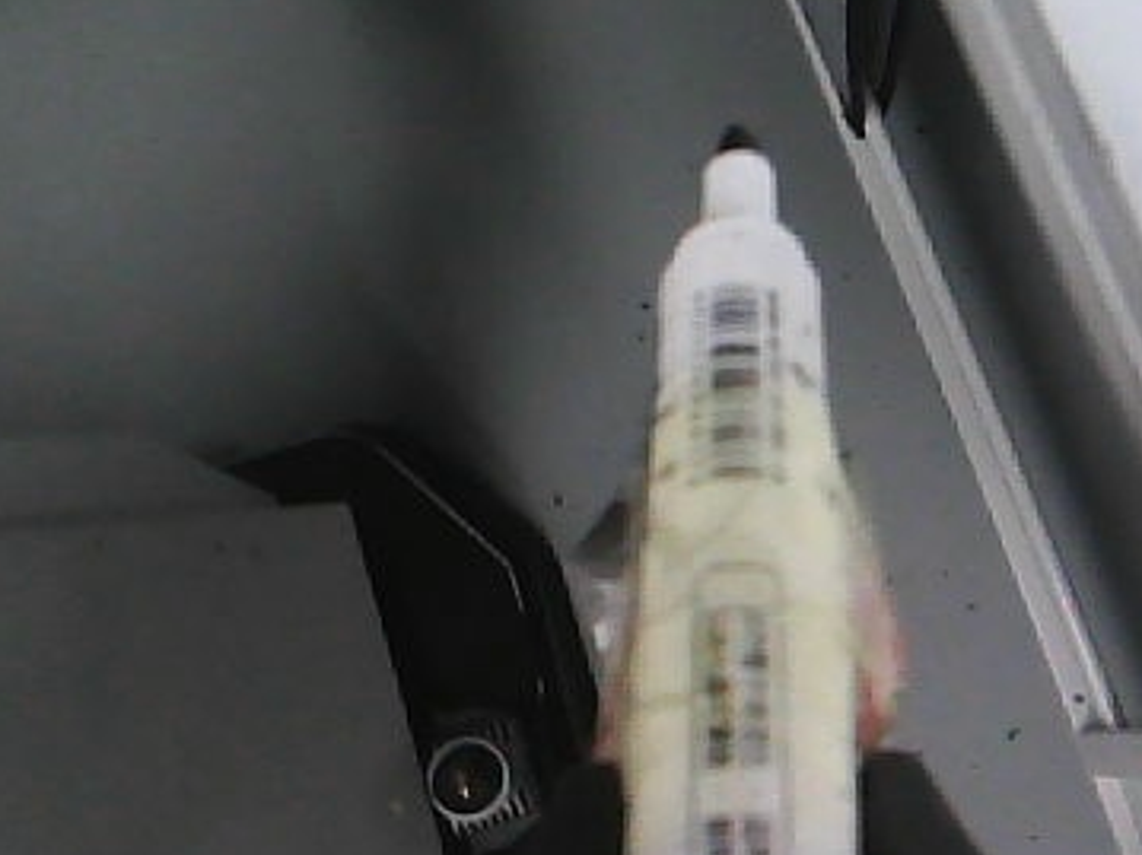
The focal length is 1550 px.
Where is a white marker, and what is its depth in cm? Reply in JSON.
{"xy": [736, 459], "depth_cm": 11.7}
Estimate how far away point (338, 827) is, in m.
0.809
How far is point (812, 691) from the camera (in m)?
0.103
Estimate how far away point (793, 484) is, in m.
0.116
